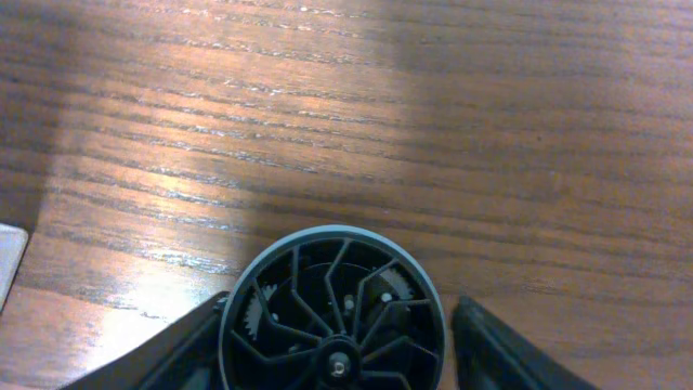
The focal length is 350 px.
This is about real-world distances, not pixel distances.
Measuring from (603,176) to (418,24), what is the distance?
7.7cm

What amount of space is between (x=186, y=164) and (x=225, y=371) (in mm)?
59

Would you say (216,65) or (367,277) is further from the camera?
(216,65)

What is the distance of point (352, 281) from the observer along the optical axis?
0.269ft

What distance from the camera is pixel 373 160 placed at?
108 millimetres

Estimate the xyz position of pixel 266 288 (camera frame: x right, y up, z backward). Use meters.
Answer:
(-0.018, -0.022, -0.081)

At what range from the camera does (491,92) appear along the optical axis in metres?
0.112

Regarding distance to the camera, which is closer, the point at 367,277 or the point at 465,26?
the point at 367,277

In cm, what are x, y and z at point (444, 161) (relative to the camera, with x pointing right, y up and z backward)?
(3.1, 1.0, -10.9)

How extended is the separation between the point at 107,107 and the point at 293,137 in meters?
0.056

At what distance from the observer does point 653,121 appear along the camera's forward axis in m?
0.115

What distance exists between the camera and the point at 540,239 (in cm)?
10.8

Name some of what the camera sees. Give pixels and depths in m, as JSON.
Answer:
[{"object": "round black spoked wheel", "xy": [336, 315], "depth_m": 0.077}]

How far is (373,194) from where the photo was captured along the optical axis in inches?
4.19

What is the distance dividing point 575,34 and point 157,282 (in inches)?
6.05

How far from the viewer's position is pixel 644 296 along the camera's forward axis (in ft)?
0.356

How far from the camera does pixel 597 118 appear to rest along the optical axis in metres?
0.114
